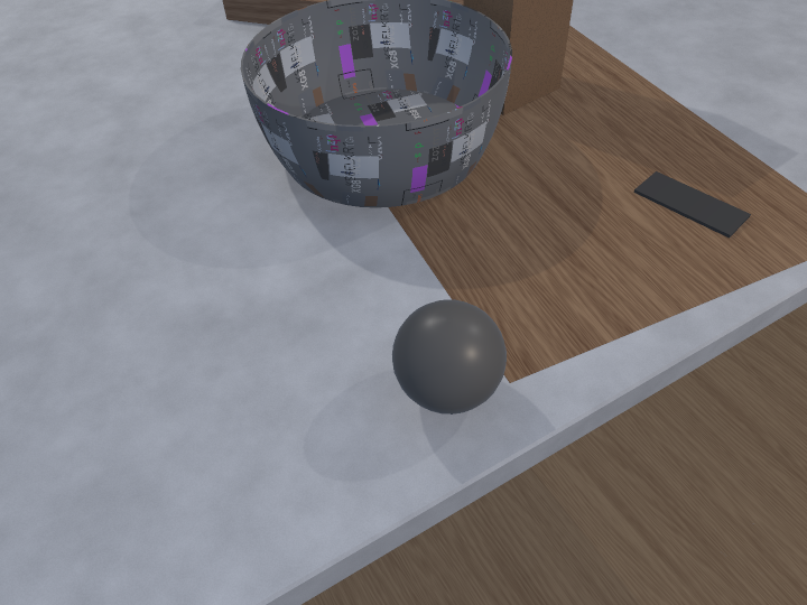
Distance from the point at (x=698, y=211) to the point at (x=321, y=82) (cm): 37
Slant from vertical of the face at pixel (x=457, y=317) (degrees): 81
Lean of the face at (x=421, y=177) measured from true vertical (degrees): 15
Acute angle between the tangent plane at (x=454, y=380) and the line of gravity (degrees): 28
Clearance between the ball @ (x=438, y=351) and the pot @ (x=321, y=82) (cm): 14
